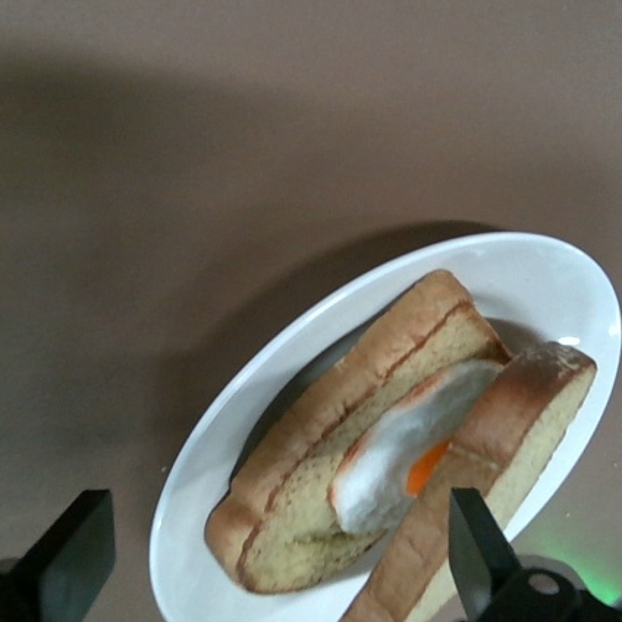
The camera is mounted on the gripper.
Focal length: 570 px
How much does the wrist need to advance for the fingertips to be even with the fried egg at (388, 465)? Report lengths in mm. The along-axis distance from the fingertips to the fried egg at (388, 465) works out to 43 millimetres.
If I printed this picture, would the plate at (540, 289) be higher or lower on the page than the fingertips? The plate at (540, 289) is higher in the picture.
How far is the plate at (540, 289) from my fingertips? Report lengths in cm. The gap between the jaw tips and the plate at (540, 289) is about 12.9 centimetres.
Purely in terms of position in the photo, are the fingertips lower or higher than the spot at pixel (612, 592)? In the photo, the fingertips appear higher than the spot at pixel (612, 592).
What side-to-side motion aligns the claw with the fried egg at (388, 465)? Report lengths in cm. Laterally, the fried egg at (388, 465) lies away from the gripper tips by 3.6 centimetres to the right.
